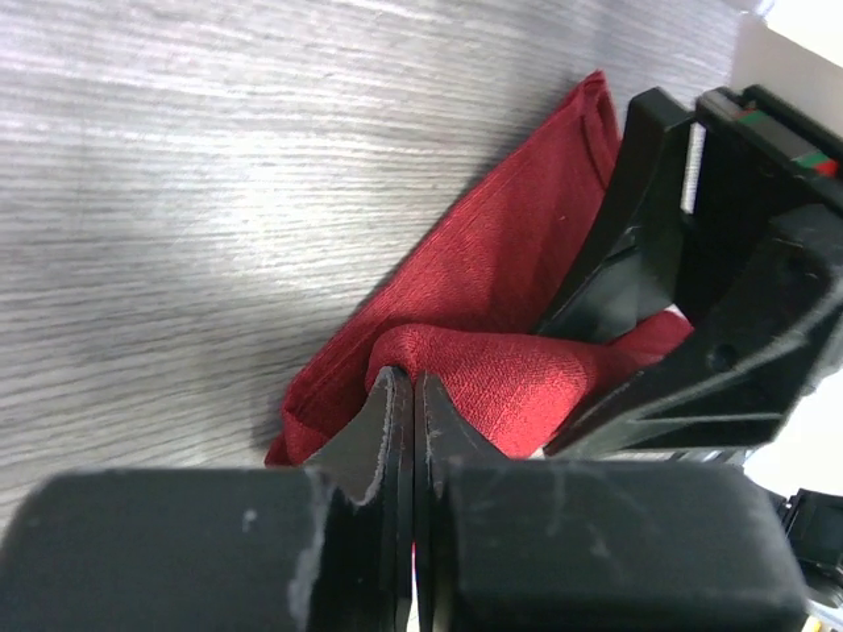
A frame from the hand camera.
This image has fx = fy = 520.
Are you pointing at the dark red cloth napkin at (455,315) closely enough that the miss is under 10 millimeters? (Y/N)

N

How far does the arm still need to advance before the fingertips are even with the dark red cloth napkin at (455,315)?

4.1 centimeters

